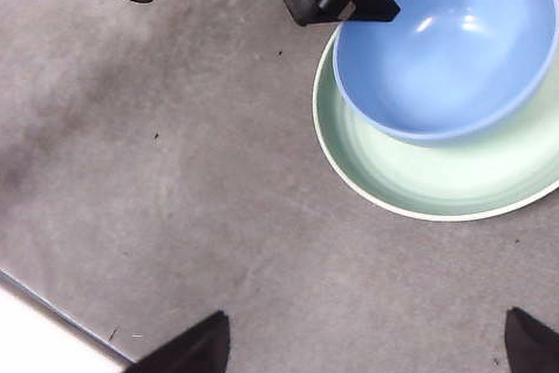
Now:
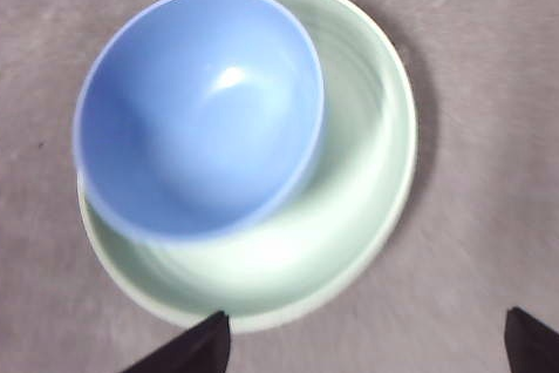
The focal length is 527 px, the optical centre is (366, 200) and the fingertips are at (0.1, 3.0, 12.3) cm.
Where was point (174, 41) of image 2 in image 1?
out of view
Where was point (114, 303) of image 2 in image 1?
[310, 184]
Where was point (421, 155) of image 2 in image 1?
out of view
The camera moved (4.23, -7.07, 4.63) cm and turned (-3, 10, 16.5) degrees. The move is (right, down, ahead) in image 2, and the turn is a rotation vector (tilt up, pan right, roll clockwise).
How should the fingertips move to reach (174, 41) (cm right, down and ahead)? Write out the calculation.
In image 1: out of view, so can't triangulate
Depth by eye: about 30.9 cm
Right of the camera = (x - centre x) * depth / focal length = (174 - 366) * 30.9 / 527 = -11.3 cm
Down from the camera = (y - centre y) * depth / focal length = (41 - 200) * 30.9 / 527 = -9.3 cm
Offset = (right, down, depth) - fingertips = (-11.3, -9.3, 30.9) - (0.1, 3.0, 12.3) = (-11.4, -12.3, 18.6) cm
Between the fingers? no
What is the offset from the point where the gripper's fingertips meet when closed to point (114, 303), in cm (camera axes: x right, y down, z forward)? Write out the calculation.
In image 1: (310, 184)
Lens distortion: small
With the camera's turn undone = (310, 184) rotated by (3, -10, -16.5) degrees = (209, 186)
Disparity in y = 186 - 303 = -117 px
Pixels from centre = 186 - 200 = -14 px
Depth = (focal length * move down - pixels from centre * move ahead) / disparity = (527 * (-7.07) - (-14) * 4.63) / (-117) = (-3725.89 - (-64.82)) / (-117) = -3661.07 / (-117) = 31.3 cm
Right of the camera = (x - centre x) * depth / focal length = (114 - 366) * 31.3 / 527 = -15.0 cm
Down from the camera = (y - centre y) * depth / focal length = (303 - 200) * 31.3 / 527 = 6.1 cm
Offset = (right, down, depth) - fingertips = (-15.0, 6.1, 31.3) - (0.1, 3.0, 12.3) = (-15.1, 3.1, 19.0) cm
Between the fingers? no
